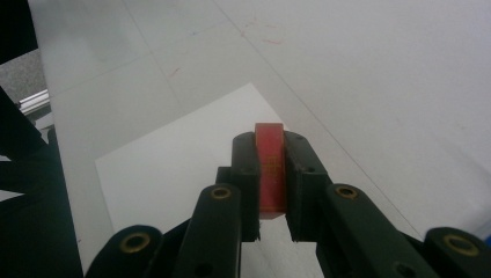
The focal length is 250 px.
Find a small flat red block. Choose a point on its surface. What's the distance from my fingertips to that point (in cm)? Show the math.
Where the fingertips would meet: pixel (264, 153), depth ~ 11.2 cm
Small flat red block: pixel (270, 168), depth ~ 9.2 cm
Forward = object depth - fingertip depth = 9.2 - 11.2 = -2.0 cm
Right of the fingertips ~ 0.0 cm
Down from the fingertips ~ 0.4 cm
Distance = sqrt(forward**2 + right**2 + down**2) = sqrt((-2.0)**2 + 0.0**2 + 0.4**2) = 2.0 cm
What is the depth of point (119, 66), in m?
0.25
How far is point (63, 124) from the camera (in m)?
0.22
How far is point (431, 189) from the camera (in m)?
0.17
